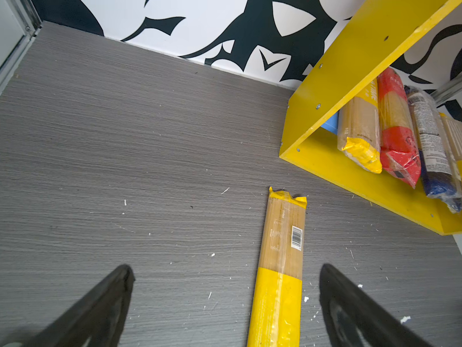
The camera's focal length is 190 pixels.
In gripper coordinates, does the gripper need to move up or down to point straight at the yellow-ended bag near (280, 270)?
down
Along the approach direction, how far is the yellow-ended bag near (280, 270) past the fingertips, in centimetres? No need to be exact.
17 cm
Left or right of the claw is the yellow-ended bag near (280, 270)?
right
